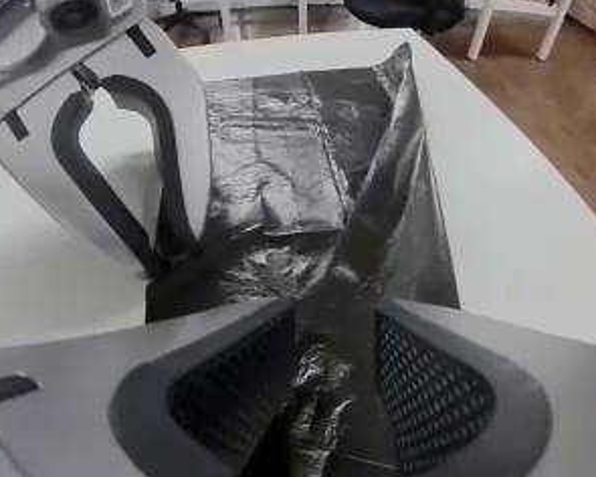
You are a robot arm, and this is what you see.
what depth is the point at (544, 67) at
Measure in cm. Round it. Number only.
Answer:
158
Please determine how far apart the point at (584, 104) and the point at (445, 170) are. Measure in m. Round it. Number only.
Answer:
2.26
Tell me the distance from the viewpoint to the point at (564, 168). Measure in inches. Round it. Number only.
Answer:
45
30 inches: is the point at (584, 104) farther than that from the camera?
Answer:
Yes.
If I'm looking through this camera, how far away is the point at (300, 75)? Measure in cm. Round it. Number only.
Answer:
25
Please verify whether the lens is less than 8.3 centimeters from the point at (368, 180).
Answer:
No.
